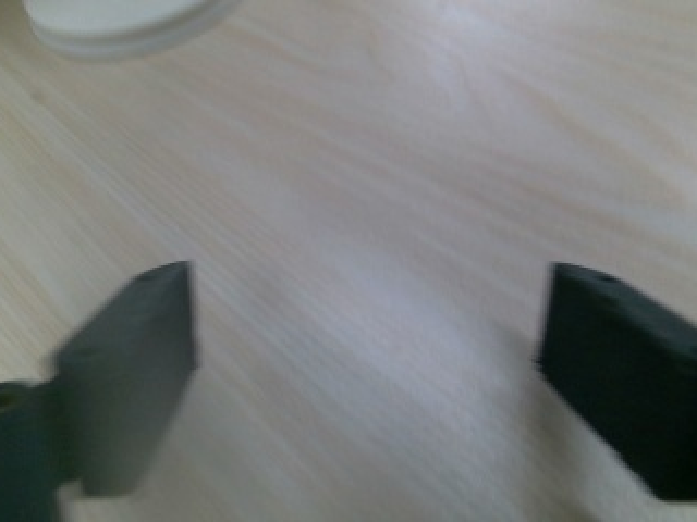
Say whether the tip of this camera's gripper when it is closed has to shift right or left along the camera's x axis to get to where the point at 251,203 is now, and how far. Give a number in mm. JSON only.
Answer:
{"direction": "left", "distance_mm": 34}

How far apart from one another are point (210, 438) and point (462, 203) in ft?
0.311

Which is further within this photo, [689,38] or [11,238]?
[689,38]

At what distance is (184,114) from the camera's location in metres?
0.171

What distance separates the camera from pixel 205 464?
0.105 m

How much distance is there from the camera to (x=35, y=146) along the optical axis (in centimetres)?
16.5

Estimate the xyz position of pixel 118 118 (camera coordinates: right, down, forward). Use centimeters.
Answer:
(-8.5, -5.3, 17.1)

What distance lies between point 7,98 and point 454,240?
181 mm

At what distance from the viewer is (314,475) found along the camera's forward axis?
104 mm

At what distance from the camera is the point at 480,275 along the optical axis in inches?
5.13

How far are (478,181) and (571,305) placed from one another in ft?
0.227

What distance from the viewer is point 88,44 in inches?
7.46

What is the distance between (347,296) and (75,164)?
0.108 metres

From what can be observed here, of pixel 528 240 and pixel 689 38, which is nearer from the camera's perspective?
pixel 528 240

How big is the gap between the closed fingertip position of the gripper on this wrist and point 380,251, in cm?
2.5

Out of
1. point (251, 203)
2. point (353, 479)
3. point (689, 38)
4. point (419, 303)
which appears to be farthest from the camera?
point (689, 38)

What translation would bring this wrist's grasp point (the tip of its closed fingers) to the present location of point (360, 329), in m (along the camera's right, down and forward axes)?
(0.000, 0.011, 0.010)

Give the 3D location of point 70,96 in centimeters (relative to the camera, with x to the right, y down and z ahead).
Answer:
(-10.9, -6.4, 17.9)

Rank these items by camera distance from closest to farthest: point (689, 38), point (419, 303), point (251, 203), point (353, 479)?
point (353, 479), point (419, 303), point (251, 203), point (689, 38)

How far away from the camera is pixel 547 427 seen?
10.9 centimetres

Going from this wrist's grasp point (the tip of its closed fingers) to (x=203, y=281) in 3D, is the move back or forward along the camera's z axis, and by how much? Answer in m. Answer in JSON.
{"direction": "forward", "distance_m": 0.019}

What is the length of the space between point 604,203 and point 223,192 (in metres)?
0.114

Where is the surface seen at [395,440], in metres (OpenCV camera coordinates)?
(0.010, 0.041, 0.108)

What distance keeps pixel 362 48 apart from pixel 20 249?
0.459 feet

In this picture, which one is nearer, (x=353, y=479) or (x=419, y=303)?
(x=353, y=479)

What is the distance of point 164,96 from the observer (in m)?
0.177

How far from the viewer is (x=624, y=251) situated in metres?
0.131
